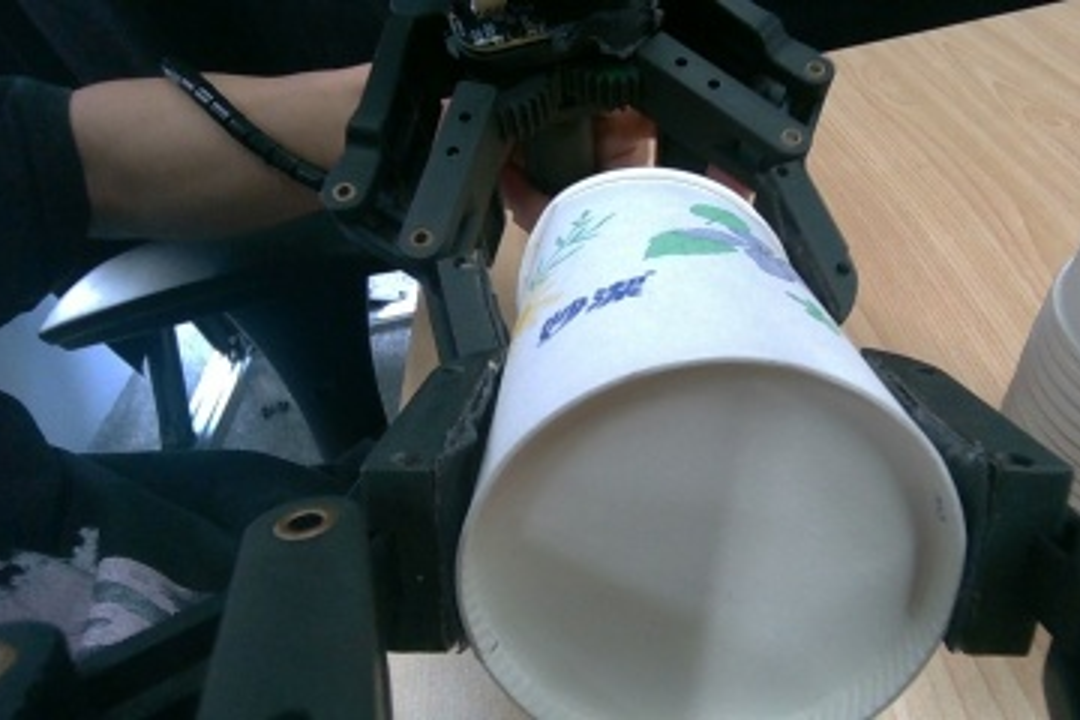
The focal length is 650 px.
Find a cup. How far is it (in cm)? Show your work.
Position in the image: (709, 562)
Endpoints: (489, 440), (930, 447)
Apparent size = √((930 - 489)² + (447 - 440)²) = 441 px
Actual size ≈ 4.7 cm
Depth = focal length × actual size / apparent size = 650 × 4.7 / 441 = 6.9 cm
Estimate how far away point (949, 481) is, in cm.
6.9
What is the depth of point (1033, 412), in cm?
17.5
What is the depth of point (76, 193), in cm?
30.9
